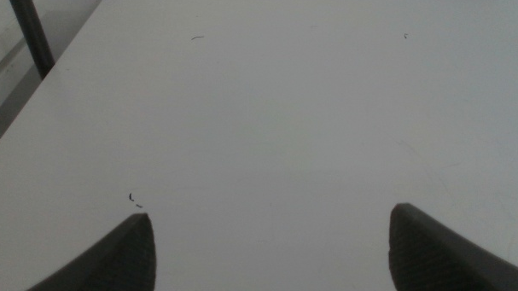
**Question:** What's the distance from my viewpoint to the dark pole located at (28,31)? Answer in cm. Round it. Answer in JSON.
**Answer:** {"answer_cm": 38}

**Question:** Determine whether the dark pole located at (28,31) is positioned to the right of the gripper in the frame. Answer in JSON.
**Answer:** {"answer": false}

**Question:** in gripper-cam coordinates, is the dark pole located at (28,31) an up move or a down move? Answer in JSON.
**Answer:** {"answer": "up"}

